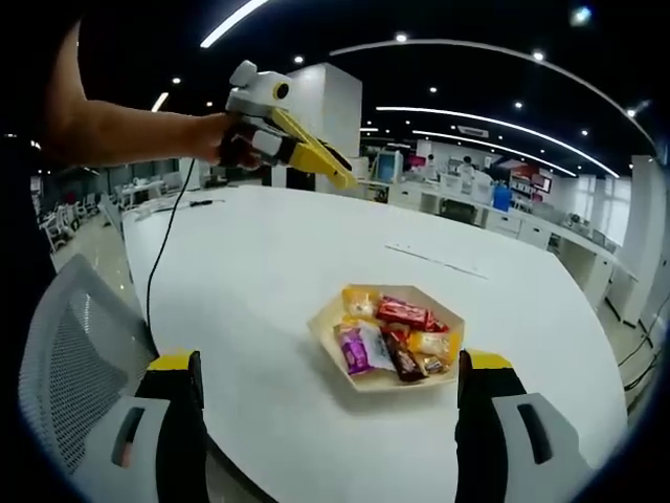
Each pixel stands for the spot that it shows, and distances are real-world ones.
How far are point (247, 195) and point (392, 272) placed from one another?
47.70 inches

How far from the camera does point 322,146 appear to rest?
0.249 metres

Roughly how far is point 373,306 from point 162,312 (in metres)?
0.345

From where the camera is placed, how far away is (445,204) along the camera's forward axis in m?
2.843

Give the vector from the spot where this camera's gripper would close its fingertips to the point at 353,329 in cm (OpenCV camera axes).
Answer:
(1.7, 3.9, 14.4)

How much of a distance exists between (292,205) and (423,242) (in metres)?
0.655

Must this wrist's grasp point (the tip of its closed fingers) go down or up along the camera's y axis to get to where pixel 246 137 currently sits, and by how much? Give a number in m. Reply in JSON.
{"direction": "up", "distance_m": 0.190}

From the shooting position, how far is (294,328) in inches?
11.65

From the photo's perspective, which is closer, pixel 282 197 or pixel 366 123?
pixel 282 197

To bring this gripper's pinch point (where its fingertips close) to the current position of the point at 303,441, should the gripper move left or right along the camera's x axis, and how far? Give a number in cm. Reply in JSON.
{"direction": "left", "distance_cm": 3.7}

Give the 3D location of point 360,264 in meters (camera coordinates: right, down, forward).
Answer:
(0.066, 0.020, 0.497)

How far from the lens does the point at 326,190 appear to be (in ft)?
9.726

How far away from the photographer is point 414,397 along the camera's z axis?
0.194 meters

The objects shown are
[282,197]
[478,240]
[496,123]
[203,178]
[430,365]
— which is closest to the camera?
[430,365]

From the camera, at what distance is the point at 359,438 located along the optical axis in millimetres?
153

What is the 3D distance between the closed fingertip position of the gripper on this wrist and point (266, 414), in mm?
134

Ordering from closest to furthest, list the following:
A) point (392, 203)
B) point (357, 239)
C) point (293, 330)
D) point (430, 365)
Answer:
1. point (430, 365)
2. point (293, 330)
3. point (357, 239)
4. point (392, 203)

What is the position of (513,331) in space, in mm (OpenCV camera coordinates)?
(320, 134, 272)

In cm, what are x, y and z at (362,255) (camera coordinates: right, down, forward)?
(7.8, -0.1, 54.6)

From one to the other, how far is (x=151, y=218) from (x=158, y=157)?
0.943m

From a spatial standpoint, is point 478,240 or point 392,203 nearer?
point 478,240

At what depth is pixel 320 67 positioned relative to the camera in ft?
7.332

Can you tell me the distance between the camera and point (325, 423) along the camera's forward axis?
168mm

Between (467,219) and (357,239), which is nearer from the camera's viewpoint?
(357,239)

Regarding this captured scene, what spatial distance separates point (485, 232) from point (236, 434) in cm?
114.3

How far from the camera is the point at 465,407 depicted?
6.0 centimetres

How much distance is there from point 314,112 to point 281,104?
2.874m
